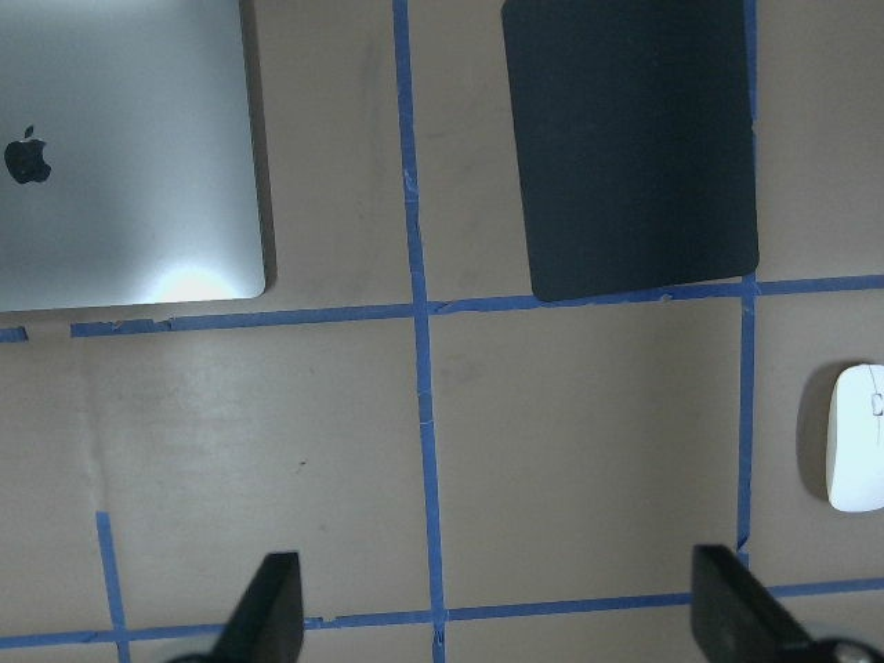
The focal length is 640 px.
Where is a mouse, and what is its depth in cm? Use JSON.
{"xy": [857, 437], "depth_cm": 46.8}
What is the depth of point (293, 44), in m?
0.431
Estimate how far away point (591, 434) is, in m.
0.479
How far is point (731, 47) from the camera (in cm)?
43.6
